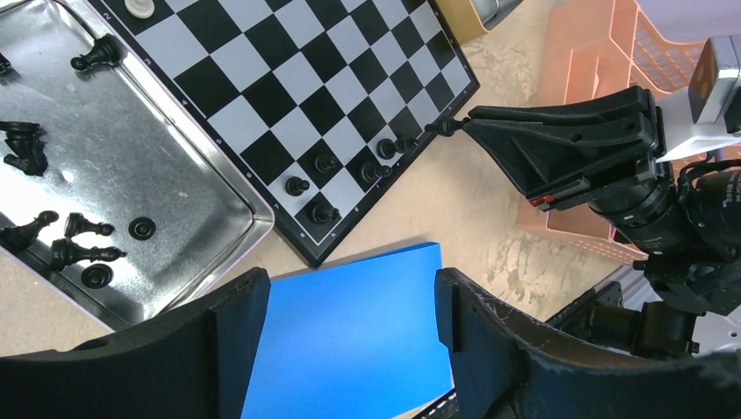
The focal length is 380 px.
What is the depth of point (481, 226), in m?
0.453
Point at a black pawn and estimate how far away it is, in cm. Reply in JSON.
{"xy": [78, 226], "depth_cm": 22.8}
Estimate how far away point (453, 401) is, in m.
0.426
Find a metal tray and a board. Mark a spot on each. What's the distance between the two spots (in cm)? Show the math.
Metal tray: at (137, 165), depth: about 25.1 cm
Board: at (304, 78), depth: about 30.4 cm
Gap across the image: about 12.8 cm
Depth gap = 30.4 - 25.1 = 5.3 cm
Straight-line distance = sqrt(gap across the image^2 + depth gap^2) = sqrt(12.8^2 + 5.3^2) = 13.9 cm
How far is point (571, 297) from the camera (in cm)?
57.3
